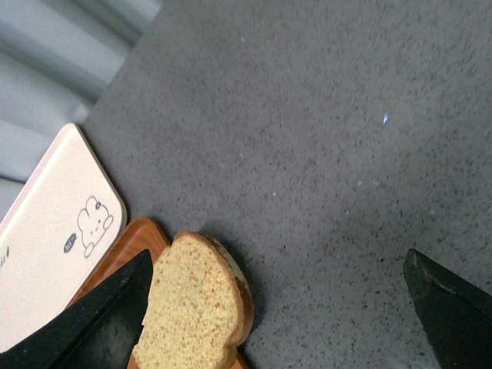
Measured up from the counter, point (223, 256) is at 0.038 metres.
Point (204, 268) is 0.041 metres above the counter.
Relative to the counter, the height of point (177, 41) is 0.000 metres.
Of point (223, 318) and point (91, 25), point (91, 25) is higher.
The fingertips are 0.149 metres off the counter.
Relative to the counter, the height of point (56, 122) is 0.029 metres.
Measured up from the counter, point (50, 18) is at 0.107 metres.
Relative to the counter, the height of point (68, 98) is 0.031 metres.
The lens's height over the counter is 0.240 metres.
